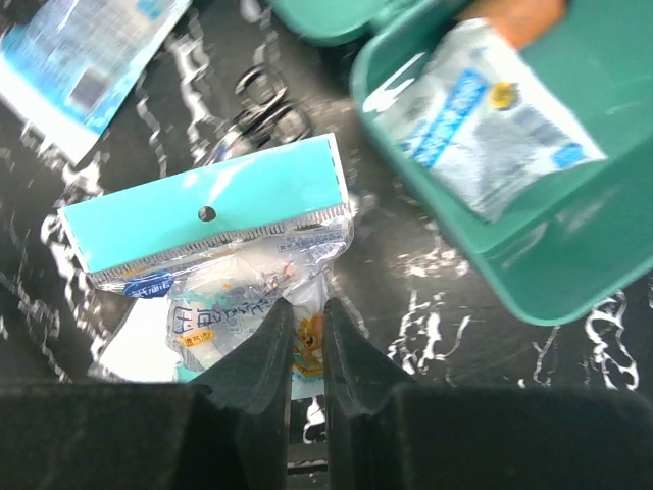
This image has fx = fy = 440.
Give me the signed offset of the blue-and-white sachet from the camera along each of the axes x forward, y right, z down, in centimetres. 26.2, 10.1, -8.1
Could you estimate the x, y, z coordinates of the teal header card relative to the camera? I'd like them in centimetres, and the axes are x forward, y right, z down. 12.4, -2.7, -0.4
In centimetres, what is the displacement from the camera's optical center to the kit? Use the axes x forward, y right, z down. 27.3, 17.5, -2.8
